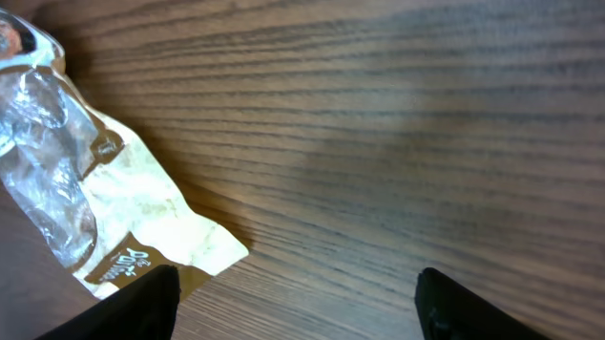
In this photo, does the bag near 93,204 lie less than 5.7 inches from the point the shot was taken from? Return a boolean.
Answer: false
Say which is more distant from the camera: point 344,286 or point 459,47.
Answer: point 344,286
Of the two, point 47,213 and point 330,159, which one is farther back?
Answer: point 47,213
